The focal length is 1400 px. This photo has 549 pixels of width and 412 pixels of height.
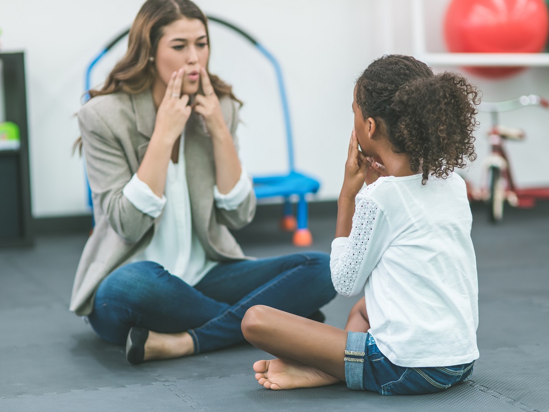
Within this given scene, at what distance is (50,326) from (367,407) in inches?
63.6

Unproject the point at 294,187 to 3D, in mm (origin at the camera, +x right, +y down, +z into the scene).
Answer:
(97, -89, 6703)

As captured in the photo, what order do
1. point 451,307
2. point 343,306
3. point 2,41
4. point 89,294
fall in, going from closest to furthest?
1. point 451,307
2. point 89,294
3. point 343,306
4. point 2,41

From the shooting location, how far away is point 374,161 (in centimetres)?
281

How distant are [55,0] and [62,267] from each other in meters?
2.02

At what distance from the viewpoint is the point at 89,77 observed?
693cm

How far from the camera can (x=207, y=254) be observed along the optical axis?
3.66m

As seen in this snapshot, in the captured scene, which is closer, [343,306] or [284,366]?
[284,366]

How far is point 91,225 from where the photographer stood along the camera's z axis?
24.9ft

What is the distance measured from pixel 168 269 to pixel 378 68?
1.13 meters

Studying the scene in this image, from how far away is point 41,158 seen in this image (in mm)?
7424

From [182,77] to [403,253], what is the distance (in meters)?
1.11

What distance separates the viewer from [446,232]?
258cm

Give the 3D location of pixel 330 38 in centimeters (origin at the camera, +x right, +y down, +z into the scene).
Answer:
(33, -98, 821)

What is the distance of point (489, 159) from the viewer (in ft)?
25.5

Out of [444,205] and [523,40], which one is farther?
[523,40]

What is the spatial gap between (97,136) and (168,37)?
301mm

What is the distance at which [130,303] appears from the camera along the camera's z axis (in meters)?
3.17

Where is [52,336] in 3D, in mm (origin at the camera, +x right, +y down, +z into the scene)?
(-604, 355, 3823)

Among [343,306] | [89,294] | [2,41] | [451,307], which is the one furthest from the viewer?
[2,41]

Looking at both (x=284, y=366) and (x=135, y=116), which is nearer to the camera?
(x=284, y=366)

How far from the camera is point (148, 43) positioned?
3.47 metres

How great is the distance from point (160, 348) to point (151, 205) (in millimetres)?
336
